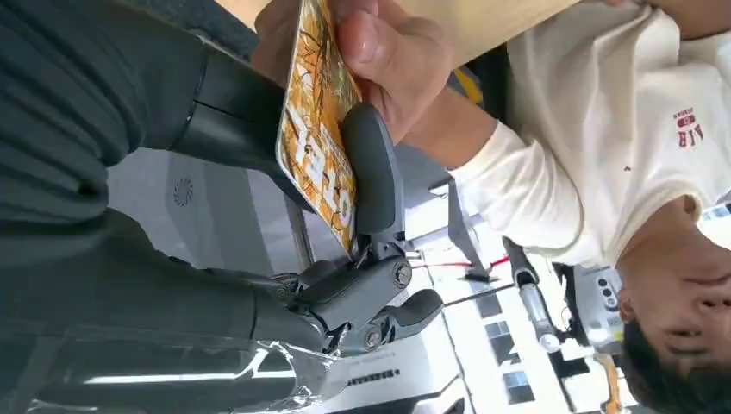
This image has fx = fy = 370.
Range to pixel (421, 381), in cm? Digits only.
511.9
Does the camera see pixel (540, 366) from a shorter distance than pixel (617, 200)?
no
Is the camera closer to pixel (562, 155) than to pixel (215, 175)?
yes
